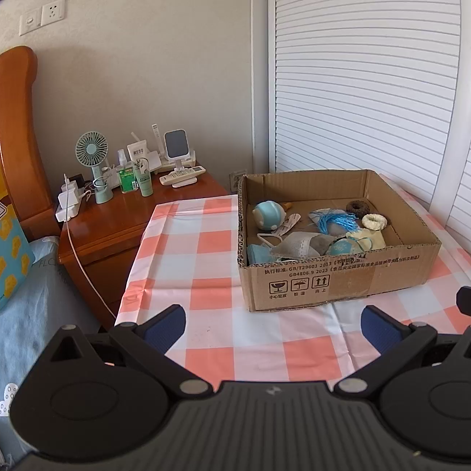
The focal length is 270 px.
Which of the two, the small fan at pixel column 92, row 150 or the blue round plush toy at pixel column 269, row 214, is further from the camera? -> The small fan.
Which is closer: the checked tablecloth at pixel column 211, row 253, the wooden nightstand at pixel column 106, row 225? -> The checked tablecloth.
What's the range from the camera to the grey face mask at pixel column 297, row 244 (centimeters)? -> 34.2 cm.
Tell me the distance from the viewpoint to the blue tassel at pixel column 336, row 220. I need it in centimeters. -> 41.0 cm.
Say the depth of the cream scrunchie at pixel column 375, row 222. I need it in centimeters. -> 41.2 cm.
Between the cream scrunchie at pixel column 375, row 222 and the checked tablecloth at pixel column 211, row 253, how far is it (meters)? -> 0.264 m.
